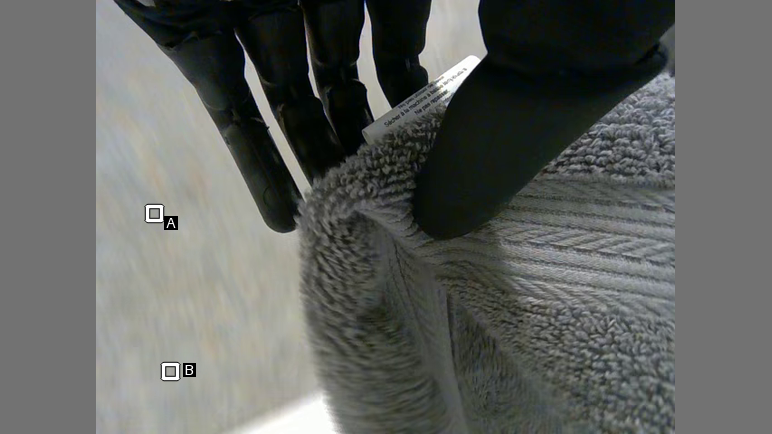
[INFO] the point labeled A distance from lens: 55.1cm.
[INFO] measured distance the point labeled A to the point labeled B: 25.0cm.
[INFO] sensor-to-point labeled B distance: 55.6cm.
